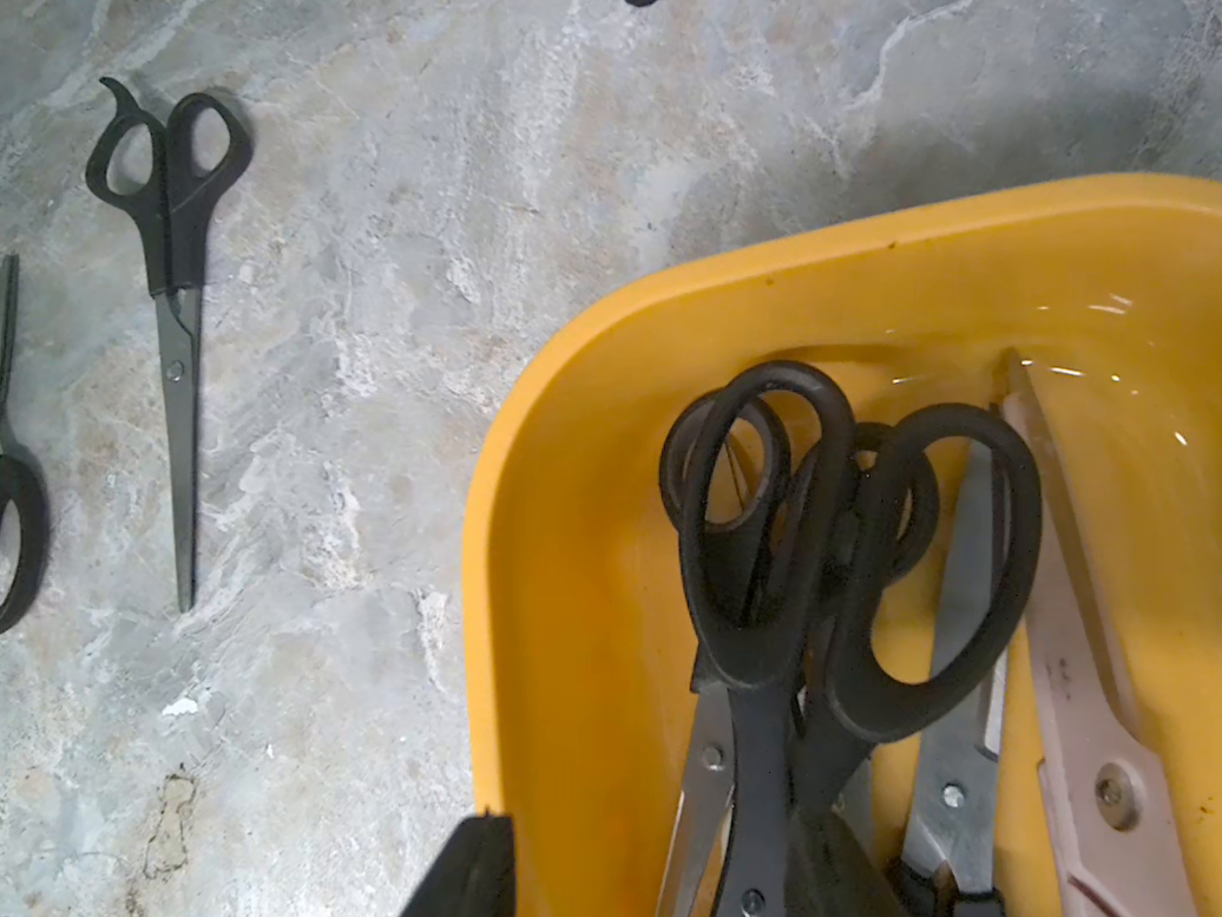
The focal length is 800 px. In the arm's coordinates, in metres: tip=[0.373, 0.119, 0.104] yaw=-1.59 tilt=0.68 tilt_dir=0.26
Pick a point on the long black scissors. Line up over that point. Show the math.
Long black scissors: pixel (792, 759)
Where the gripper would land: (713, 731)
Offset right in the picture ≈ 0.016 m
Offset up in the picture ≈ -0.004 m
Picture right, in the arm's axes = (cos(yaw), sin(yaw)) = (cos(-1.59), sin(-1.59)) = (-0.019, -1.000)
Picture up, in the arm's axes = (-sin(yaw), cos(yaw)) = (1.000, -0.019)
Move = offset right * picture right + offset up * picture up = 0.016 * (-0.019, -1.000) + (-0.004) * (1.000, -0.019) = (-0.004, -0.016) m
New position = tip + move = (0.373, 0.119) + (-0.004, -0.016) = (0.369, 0.103) m
Distance to move = sqrt((-0.004)^2 + (-0.016)^2) = 0.016 m
Already lined up (within 0.02 m)? 0.016 < 0.02, so yes
